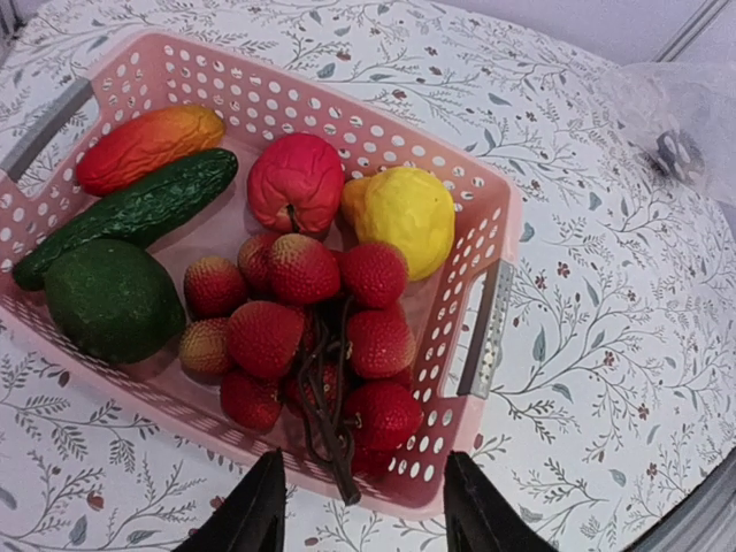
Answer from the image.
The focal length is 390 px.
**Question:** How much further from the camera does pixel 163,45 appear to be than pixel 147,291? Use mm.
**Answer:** approx. 42 millimetres

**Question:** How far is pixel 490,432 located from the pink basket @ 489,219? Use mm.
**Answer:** approx. 152 millimetres

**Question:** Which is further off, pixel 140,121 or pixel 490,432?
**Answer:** pixel 490,432

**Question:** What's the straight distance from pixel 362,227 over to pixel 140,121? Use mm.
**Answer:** approx. 167 millimetres

